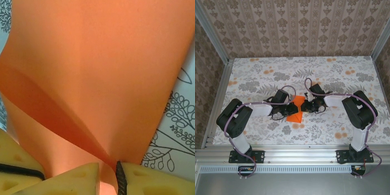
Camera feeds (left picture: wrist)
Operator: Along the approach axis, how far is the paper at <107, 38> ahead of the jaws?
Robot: Around 0.009 metres forward.
